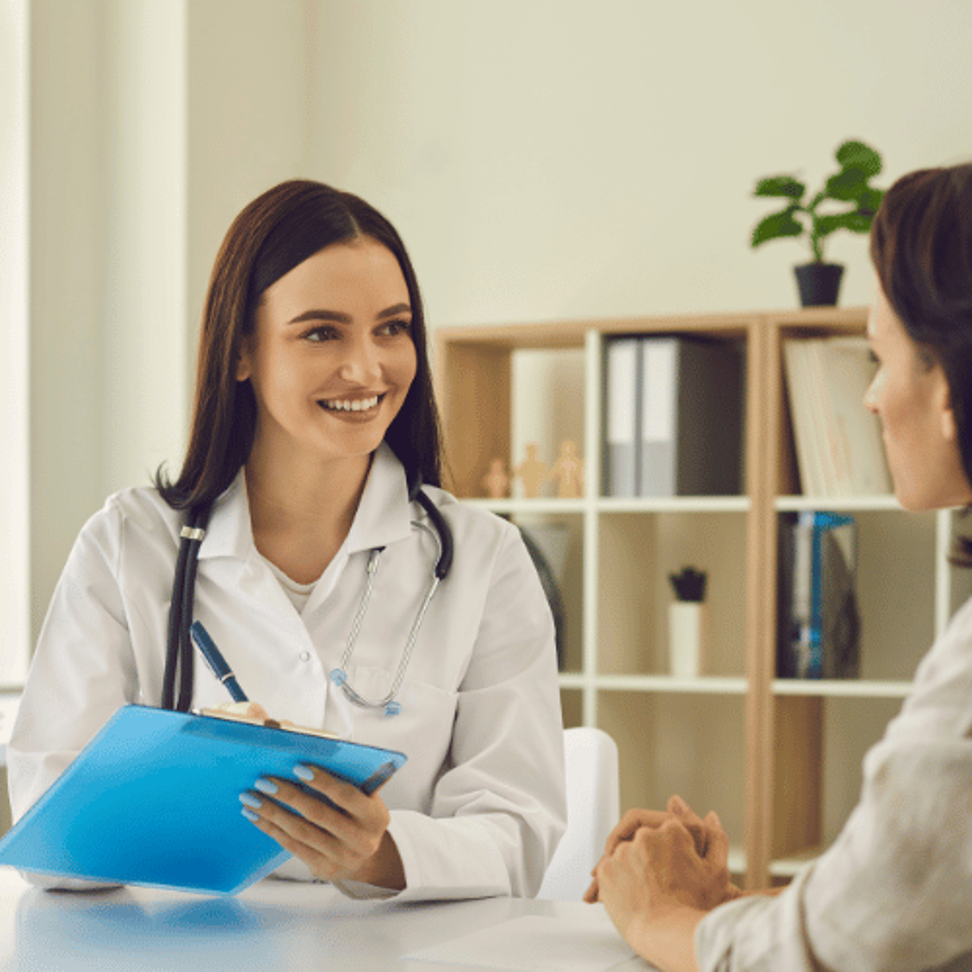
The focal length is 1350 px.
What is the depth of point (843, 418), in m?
2.88
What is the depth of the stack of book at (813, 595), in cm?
287.7
